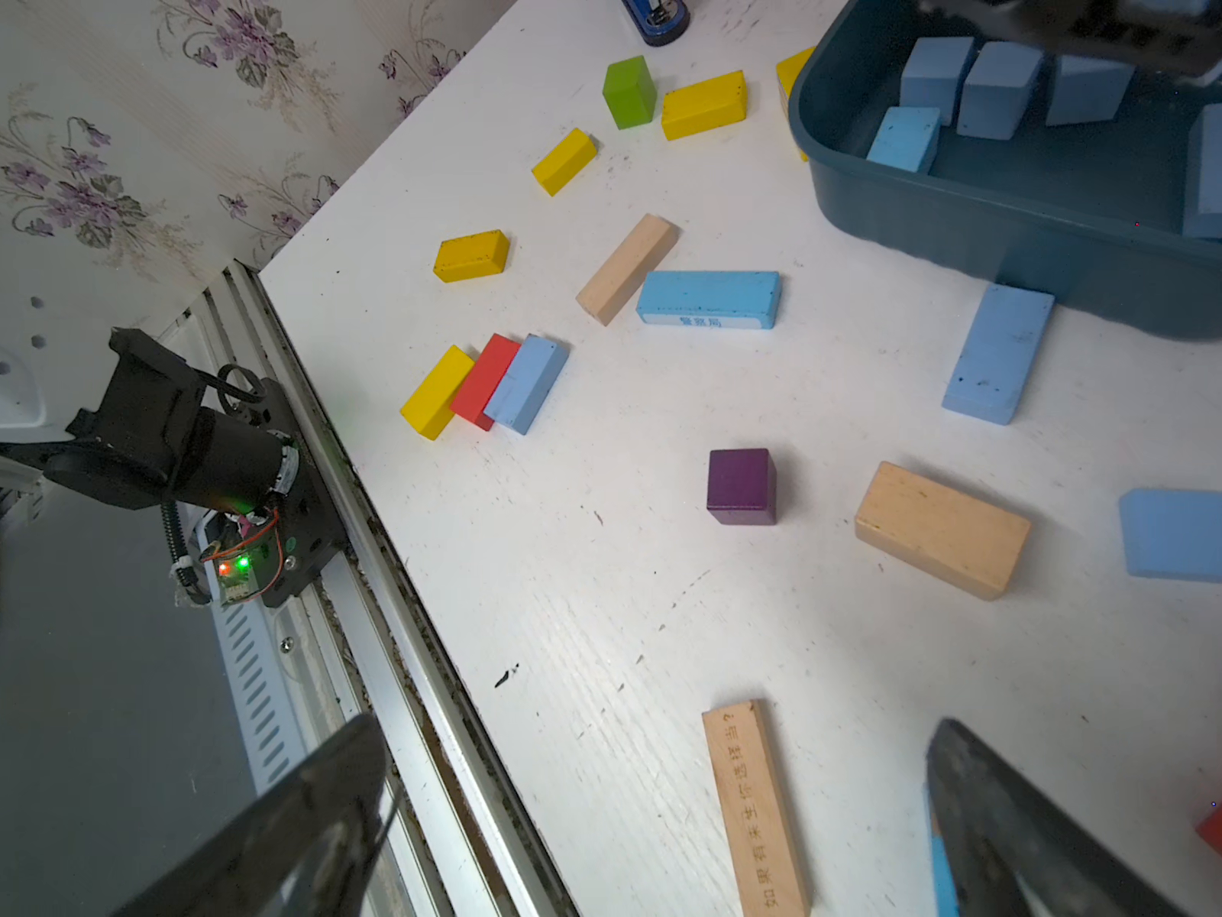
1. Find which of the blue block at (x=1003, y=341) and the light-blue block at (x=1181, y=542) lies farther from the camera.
It's the blue block.
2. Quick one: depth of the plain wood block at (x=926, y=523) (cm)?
The depth is 21.3 centimetres.
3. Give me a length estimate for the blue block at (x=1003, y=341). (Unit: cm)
It's about 6.3 centimetres long.
